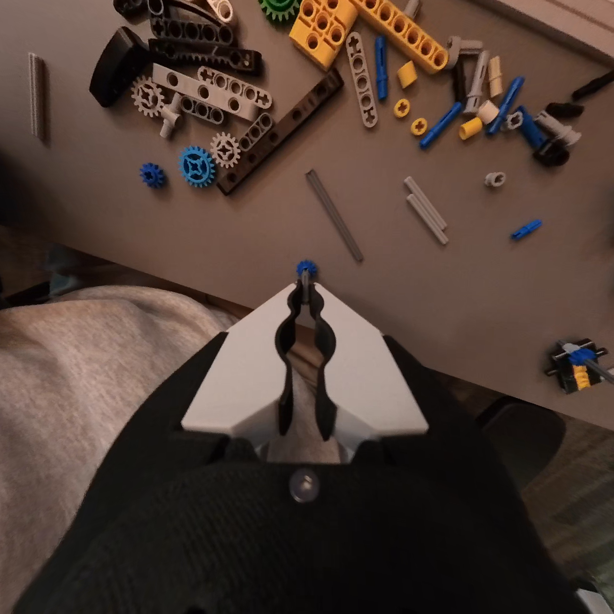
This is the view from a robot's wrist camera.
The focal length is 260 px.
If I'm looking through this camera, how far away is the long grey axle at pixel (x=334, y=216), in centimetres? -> 16.2 centimetres
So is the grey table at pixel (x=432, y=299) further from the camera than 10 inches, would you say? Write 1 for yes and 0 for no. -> 0
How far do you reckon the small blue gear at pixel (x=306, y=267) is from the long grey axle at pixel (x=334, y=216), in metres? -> 0.038 metres
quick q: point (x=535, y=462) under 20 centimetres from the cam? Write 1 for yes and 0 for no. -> 0
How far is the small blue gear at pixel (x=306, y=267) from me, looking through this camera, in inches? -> 7.0 inches
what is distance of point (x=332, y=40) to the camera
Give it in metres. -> 0.126 metres
